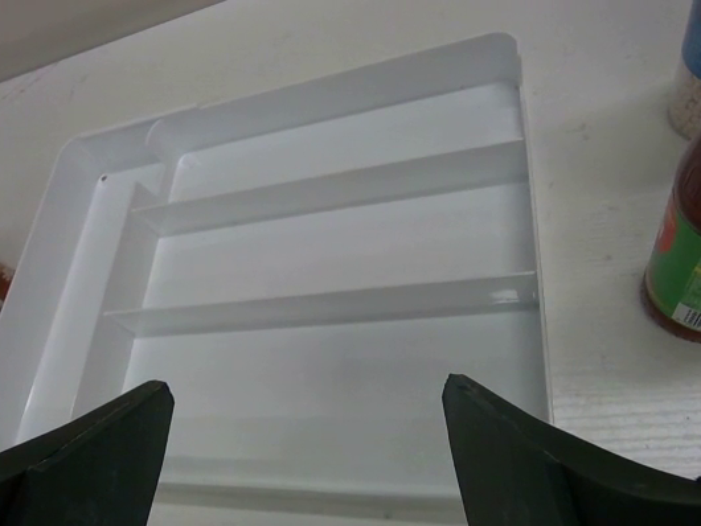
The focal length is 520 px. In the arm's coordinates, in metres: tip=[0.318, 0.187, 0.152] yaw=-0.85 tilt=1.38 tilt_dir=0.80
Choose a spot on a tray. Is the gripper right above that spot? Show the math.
Tray: at (296, 254)
Spot straight below the gripper: (419, 475)
Error right in the picture ≈ -0.064 m
Error up in the picture ≈ 0.144 m
Picture right, in the arm's axes = (cos(yaw), sin(yaw)) = (cos(-0.85), sin(-0.85)) = (0.660, -0.751)
Picture up, in the arm's axes = (-sin(yaw), cos(yaw)) = (0.751, 0.660)
Move = error right × picture right + error up × picture up = -0.064 × (0.660, -0.751) + 0.144 × (0.751, 0.660) = (0.066, 0.143) m
Goal = tip + move = (0.318, 0.187) + (0.066, 0.143) = (0.384, 0.330) m
Distance to move = √(0.066² + 0.143²) = 0.157 m
Lined up (within 0.02 m)? 0.157 ≥ 0.02, so no
